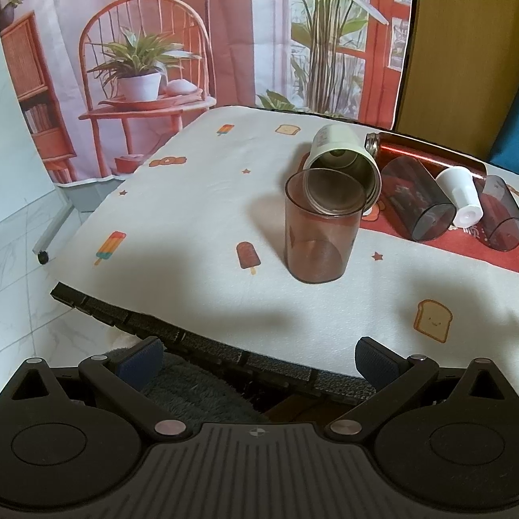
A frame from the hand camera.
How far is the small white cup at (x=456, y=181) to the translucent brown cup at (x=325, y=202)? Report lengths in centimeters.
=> Looks like 24 centimeters.
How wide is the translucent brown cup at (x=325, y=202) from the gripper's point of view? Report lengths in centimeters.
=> Close to 6 centimeters.
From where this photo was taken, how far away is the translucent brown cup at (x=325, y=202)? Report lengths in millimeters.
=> 222 millimeters.
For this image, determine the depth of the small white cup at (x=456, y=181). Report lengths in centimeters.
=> Around 32 centimeters.
